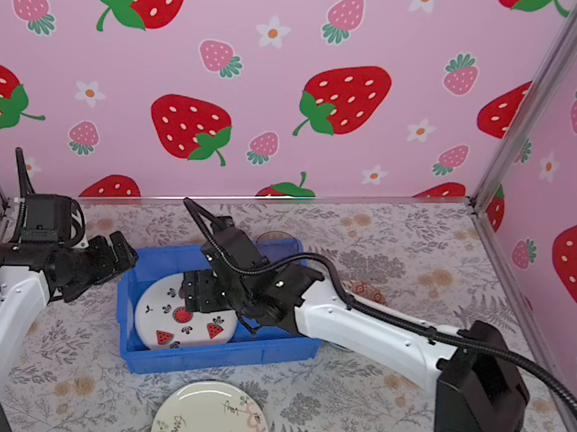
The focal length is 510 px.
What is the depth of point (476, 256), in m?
1.14
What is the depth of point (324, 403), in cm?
91.5
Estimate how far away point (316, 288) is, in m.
0.62
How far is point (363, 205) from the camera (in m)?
1.24
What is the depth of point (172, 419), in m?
0.88
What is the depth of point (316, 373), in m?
0.96
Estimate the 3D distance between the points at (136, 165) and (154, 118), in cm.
14.0
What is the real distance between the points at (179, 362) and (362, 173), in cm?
64.4
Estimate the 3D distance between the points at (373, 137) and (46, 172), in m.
0.77
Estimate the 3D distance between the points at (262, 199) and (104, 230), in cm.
39.8
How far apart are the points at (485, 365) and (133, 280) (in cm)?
70.0
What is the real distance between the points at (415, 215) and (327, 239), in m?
0.23
